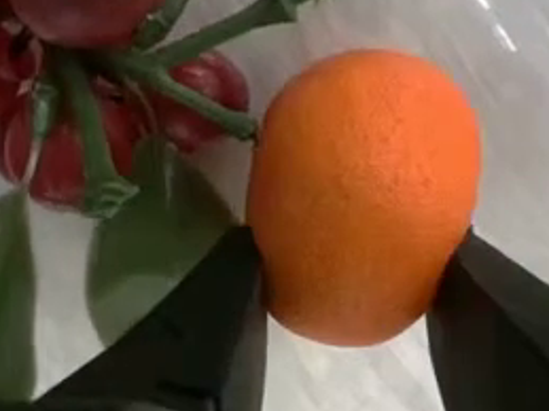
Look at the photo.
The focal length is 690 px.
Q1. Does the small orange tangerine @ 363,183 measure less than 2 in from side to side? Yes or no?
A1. Yes

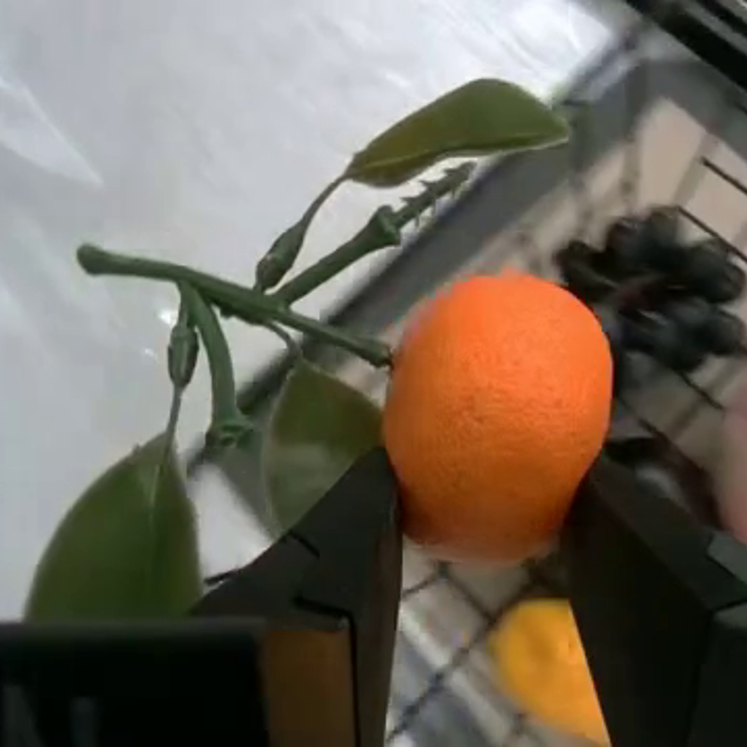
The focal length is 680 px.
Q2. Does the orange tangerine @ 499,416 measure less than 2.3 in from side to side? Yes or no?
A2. Yes

